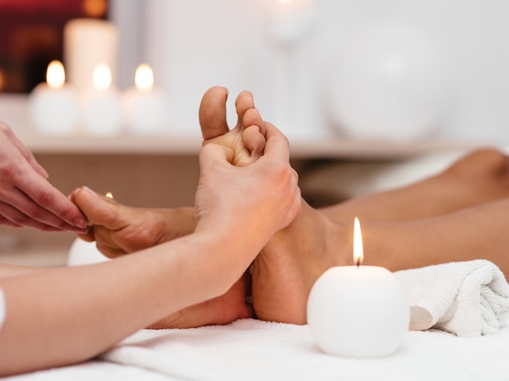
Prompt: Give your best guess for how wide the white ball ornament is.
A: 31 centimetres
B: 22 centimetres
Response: B

